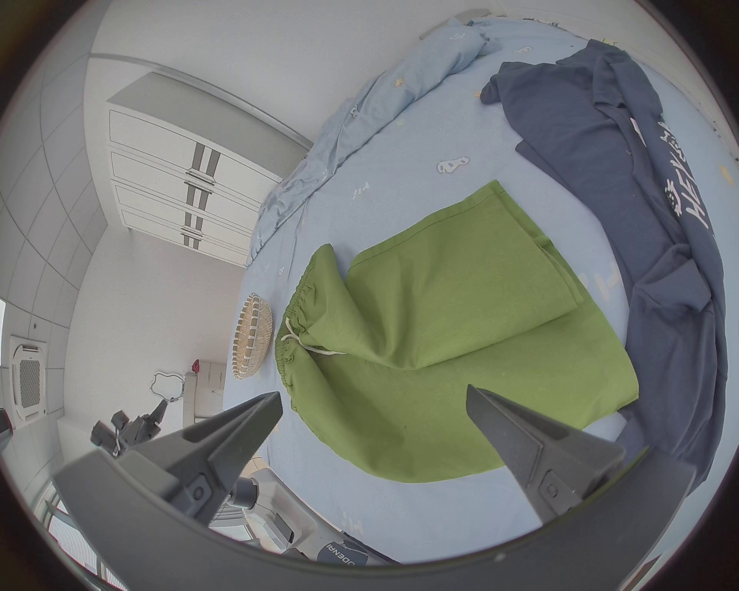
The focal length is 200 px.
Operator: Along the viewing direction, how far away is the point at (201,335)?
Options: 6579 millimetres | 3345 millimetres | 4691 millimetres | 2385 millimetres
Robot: 2385 millimetres
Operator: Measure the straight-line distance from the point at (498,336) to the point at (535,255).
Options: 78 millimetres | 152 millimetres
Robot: 78 millimetres
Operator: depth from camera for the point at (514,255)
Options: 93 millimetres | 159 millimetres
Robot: 159 millimetres
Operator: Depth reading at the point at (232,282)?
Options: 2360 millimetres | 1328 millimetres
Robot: 2360 millimetres
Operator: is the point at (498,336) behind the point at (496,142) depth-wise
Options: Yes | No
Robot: No
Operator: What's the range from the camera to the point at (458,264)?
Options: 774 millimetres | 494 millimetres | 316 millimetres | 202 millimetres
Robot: 202 millimetres
